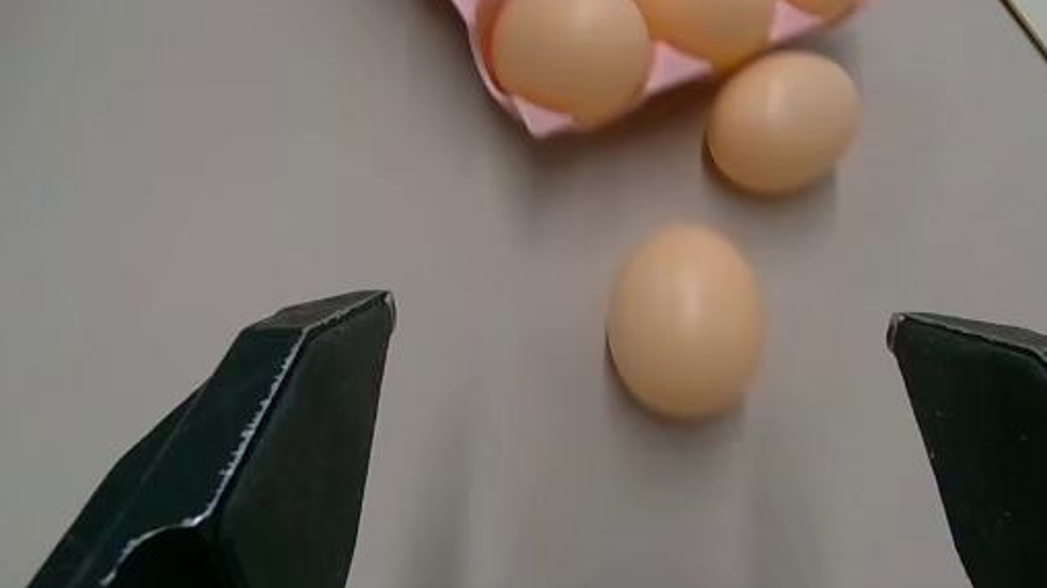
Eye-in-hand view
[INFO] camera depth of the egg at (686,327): 7 in
